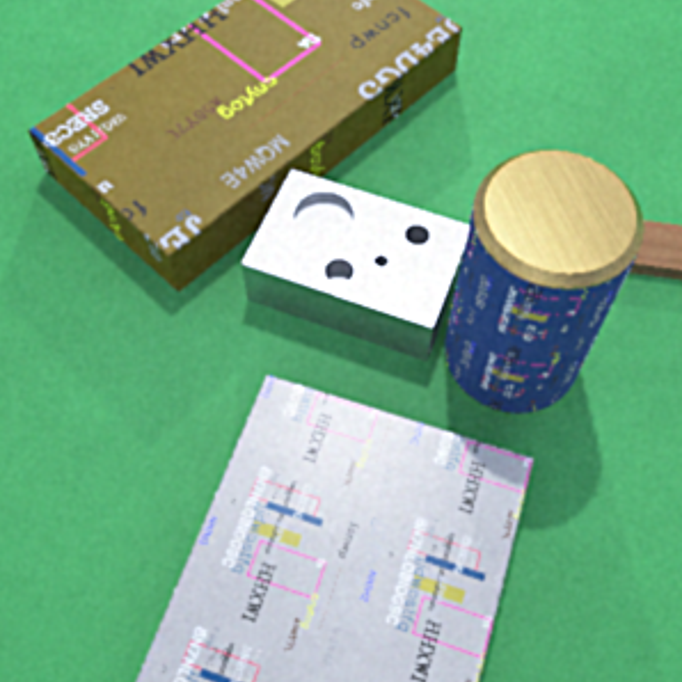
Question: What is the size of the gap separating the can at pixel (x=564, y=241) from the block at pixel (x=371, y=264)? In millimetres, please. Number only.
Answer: 4

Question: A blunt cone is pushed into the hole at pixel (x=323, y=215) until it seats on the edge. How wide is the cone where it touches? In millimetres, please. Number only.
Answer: 31

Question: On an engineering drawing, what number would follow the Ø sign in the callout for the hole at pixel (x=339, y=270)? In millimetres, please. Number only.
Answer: 15

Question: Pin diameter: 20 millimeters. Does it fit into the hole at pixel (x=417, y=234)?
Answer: no

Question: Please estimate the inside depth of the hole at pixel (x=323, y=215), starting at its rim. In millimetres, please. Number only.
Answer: 8

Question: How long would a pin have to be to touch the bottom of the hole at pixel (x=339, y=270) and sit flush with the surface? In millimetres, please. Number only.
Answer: 12

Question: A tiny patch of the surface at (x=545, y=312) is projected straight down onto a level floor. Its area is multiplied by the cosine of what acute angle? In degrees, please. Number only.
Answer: 90

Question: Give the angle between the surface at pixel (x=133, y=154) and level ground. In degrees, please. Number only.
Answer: 0

